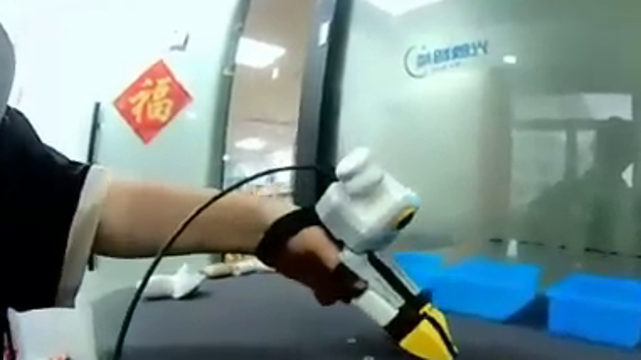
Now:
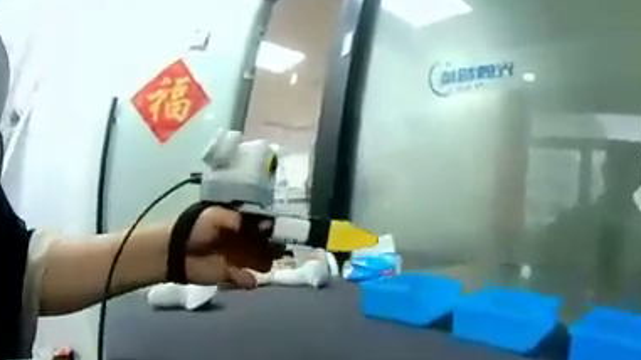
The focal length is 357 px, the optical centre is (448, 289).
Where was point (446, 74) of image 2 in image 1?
[422, 57]
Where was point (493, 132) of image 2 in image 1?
[473, 112]
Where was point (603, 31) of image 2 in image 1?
[579, 9]
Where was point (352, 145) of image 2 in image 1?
[332, 134]
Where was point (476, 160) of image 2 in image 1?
[457, 141]
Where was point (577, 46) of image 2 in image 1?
[554, 25]
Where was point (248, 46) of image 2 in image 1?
[227, 43]
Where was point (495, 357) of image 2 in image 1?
[479, 328]
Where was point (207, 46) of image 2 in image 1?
[187, 45]
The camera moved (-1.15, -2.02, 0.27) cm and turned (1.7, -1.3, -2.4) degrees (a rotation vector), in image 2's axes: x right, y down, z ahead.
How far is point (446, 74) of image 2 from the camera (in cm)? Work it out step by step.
Same point in image 1: (422, 57)
Lens distortion: too large to triangulate
Depth by eye ≈ 77.9 cm
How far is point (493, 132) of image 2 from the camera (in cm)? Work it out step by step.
Same point in image 1: (473, 112)
Lens distortion: too large to triangulate
Depth by eye ≈ 72.8 cm
